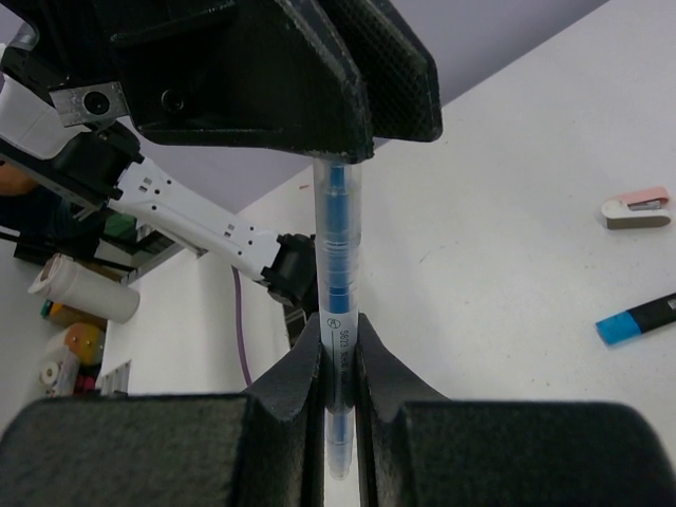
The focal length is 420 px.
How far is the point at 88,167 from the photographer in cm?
40.8

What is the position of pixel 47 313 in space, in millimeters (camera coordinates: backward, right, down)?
(-2293, -1672, 297)

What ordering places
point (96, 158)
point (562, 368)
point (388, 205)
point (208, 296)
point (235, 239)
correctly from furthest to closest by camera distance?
point (208, 296), point (388, 205), point (235, 239), point (562, 368), point (96, 158)

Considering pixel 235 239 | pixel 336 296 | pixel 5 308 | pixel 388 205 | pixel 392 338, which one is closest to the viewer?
pixel 336 296

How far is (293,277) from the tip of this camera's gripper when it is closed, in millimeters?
392

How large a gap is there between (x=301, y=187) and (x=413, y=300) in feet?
1.146

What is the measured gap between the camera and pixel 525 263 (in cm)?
52.2

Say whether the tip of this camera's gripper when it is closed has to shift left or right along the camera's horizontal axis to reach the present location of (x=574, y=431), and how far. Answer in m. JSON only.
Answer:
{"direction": "right", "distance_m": 0.019}

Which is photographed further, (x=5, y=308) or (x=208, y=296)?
(x=5, y=308)

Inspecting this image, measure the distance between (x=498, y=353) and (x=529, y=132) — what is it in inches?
13.05

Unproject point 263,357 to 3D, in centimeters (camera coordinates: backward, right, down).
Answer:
(-67.1, -13.4, 15.8)

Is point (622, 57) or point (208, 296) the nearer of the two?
point (622, 57)

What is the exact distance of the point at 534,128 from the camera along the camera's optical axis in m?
0.604

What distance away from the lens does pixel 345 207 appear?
0.299ft

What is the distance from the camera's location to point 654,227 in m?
0.461

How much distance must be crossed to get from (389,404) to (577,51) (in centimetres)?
74.0

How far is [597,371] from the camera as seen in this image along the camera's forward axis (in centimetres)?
43.0

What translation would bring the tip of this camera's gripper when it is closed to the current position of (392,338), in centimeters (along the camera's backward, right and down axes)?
(-42.2, 6.5, 9.0)

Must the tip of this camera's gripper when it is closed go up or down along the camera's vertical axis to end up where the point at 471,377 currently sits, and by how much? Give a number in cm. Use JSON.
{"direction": "down", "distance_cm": 12.2}

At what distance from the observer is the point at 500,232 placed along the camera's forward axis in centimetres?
55.8

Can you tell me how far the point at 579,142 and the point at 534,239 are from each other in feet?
0.512

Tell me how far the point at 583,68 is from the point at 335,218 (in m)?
0.684

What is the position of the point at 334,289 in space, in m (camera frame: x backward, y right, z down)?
(-0.102, -0.003, 0.007)

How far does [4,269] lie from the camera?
2272 mm

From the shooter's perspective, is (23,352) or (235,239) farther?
(23,352)

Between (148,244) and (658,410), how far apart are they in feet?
3.841

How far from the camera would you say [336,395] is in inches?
4.66
